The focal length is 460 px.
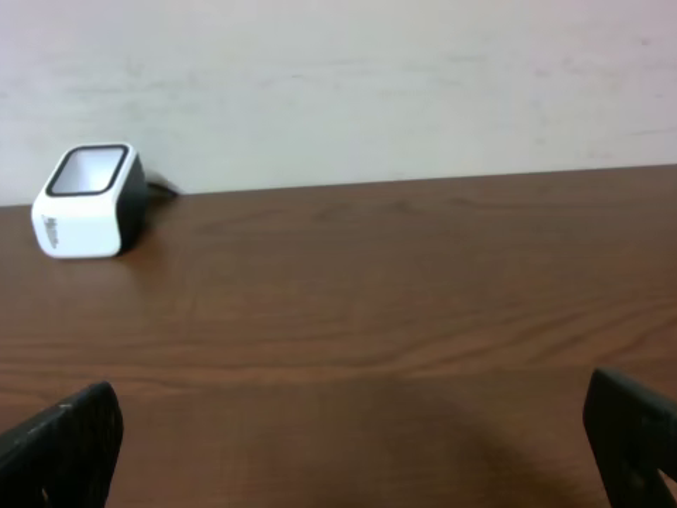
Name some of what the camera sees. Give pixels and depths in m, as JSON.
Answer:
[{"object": "scanner", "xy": [88, 202], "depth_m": 0.454}]

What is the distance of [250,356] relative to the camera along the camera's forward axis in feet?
1.125

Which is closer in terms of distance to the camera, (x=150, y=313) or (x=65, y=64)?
(x=150, y=313)

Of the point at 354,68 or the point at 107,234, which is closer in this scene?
the point at 107,234

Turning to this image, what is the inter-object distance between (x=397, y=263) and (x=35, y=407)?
1.007 feet

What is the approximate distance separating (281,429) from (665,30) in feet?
1.961

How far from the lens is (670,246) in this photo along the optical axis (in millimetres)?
435

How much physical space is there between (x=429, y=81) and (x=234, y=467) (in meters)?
0.460

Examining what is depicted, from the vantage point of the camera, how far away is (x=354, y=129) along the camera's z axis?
56.7cm

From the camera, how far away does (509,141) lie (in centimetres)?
57.8

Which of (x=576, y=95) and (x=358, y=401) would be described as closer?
(x=358, y=401)

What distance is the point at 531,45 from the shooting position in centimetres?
52.1

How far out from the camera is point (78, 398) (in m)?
0.083

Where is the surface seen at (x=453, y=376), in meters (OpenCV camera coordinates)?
(0.079, 0.084, 0.314)

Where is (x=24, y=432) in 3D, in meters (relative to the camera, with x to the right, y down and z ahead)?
(-0.050, 0.028, 0.072)

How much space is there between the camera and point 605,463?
0.088 metres

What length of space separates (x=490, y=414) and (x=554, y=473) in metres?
0.048

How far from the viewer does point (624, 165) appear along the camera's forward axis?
0.597 m
